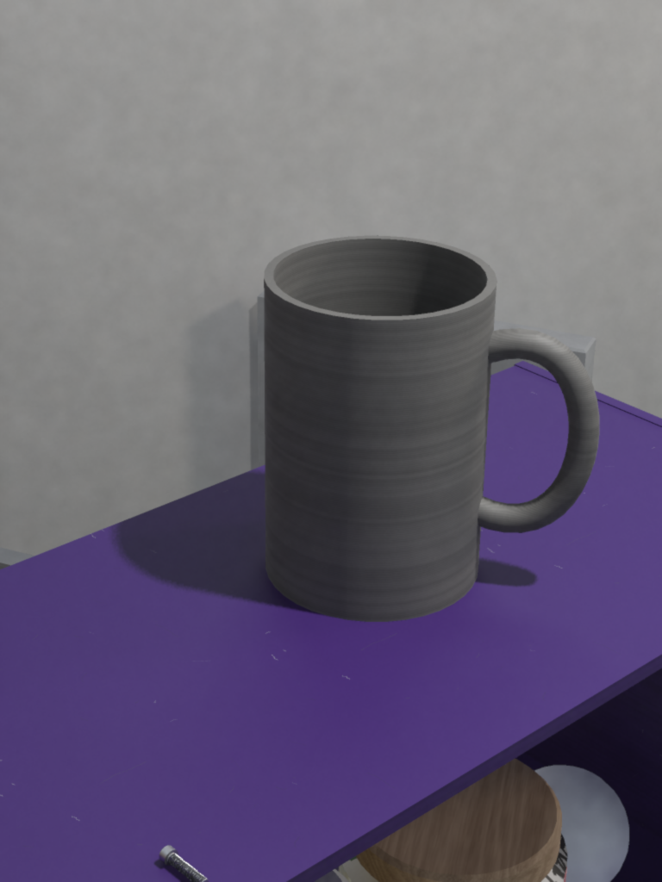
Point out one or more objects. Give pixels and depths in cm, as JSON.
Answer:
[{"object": "bolt", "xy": [180, 864], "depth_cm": 42.0}]

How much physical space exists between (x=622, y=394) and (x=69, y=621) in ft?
8.000

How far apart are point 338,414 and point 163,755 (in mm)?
116

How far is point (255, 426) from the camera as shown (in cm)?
279.1

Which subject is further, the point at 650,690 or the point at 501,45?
the point at 501,45

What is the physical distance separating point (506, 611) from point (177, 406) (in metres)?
2.239

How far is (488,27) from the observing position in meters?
2.541

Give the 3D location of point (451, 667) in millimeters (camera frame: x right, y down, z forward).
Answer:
(38, 71, 508)

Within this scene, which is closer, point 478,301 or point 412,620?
point 478,301

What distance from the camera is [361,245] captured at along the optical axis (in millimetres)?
545

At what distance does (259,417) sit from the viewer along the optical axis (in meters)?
2.676

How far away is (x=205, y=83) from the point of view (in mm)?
2507

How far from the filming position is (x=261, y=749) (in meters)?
0.469

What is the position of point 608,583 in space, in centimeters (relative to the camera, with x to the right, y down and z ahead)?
(9.6, 4.9, 55.3)

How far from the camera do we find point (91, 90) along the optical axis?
2482 mm

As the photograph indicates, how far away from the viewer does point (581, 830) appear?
0.670 meters

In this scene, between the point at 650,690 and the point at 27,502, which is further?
the point at 27,502

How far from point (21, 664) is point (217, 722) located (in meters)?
0.069
